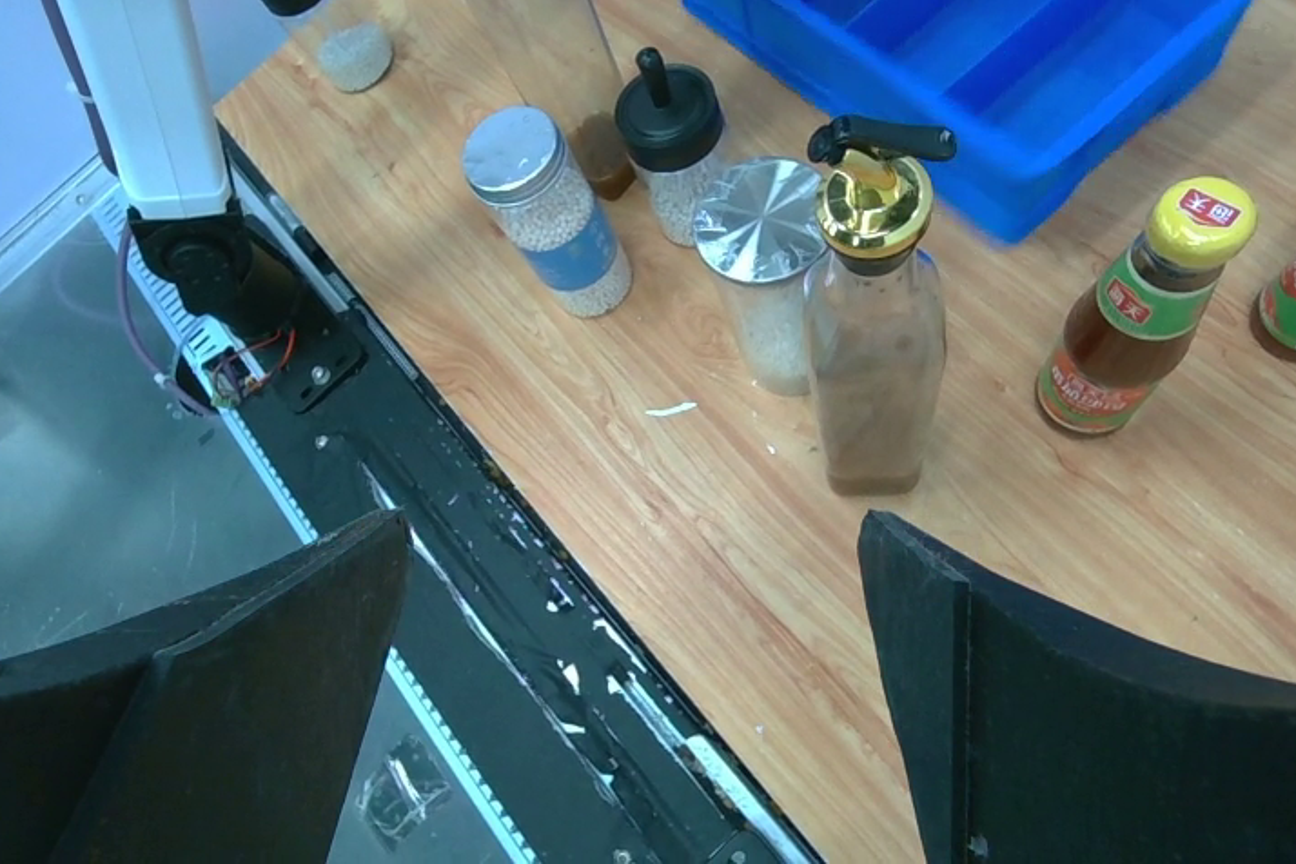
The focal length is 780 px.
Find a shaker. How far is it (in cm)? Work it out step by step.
Pixel: (667, 102)
Opposite edges: (634, 161), (722, 123)
Size in the image = sqrt((722 - 634)^2 + (161 - 123)^2) = 96 px
Actual size ≈ 5.6 cm
Depth = focal length * actual size / size in the image = 780 * 5.6 / 96 = 45.5 cm
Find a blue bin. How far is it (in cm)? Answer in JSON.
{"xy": [1040, 69], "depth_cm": 51.9}
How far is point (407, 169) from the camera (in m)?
0.64
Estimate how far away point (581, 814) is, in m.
0.44
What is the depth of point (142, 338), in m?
0.65
